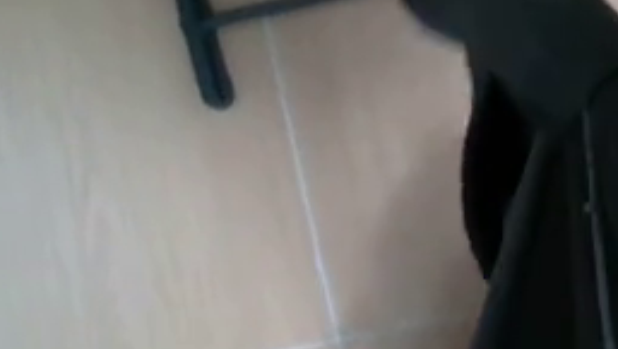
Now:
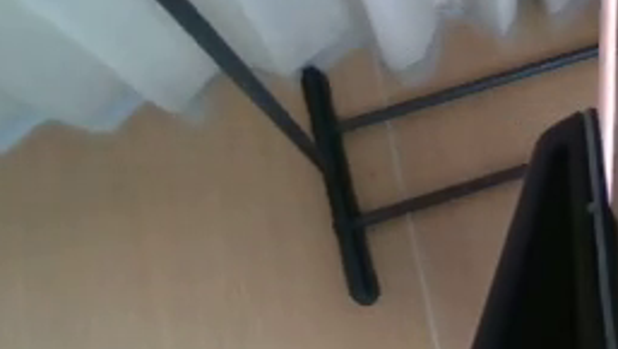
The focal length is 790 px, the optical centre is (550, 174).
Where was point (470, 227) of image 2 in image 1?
[335, 33]
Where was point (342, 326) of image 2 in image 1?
[195, 128]
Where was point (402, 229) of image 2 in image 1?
[258, 30]
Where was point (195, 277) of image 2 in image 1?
[26, 65]
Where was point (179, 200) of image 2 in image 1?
out of view
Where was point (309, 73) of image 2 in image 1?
out of view
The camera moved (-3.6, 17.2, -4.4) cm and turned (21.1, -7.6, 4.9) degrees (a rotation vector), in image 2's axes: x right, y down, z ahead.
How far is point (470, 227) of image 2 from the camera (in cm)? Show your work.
Match in image 1: (335, 33)
Lens distortion: small
Without the rotation = (335, 33) rotated by (-21.1, 7.6, -4.9) degrees = (446, 341)
Disparity in y = 341 - 227 = 114 px
Pixels from centre = 341 - 174 = 167 px
Depth = (focal length * move down - pixels from centre * move ahead) / disparity = (790 * 17.2 - 167 * (-4.4)) / 114 = (13588 - (-734.8)) / 114 = 14322.8 / 114 = 125.6 cm
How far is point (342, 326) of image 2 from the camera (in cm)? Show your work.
Match in image 1: (195, 128)
Lens distortion: small
Without the rotation = (195, 128) rotated by (-21.1, 7.6, -4.9) degrees = (310, 449)
Disparity in y = 449 - 326 = 123 px
Pixels from centre = 449 - 174 = 275 px
Depth = (focal length * move down - pixels from centre * move ahead) / disparity = (790 * 17.2 - 275 * (-4.4)) / 123 = (13588 - (-1210)) / 123 = 14798 / 123 = 120.3 cm
